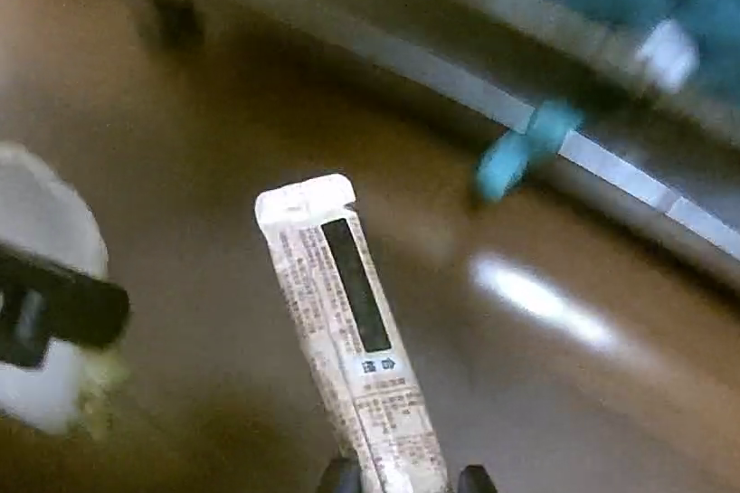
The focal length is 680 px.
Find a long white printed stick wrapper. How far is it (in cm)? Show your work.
Pixel: (362, 372)
Endpoints: (341, 444), (426, 413)
Apparent size = sqrt((426 - 341)^2 + (444 - 413)^2) = 90 px
Actual size: about 1.9 cm
Distance = focal length * actual size / apparent size = 680 * 1.9 / 90 = 14.4 cm
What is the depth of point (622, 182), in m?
0.344
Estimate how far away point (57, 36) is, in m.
0.440
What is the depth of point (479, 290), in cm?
40.3
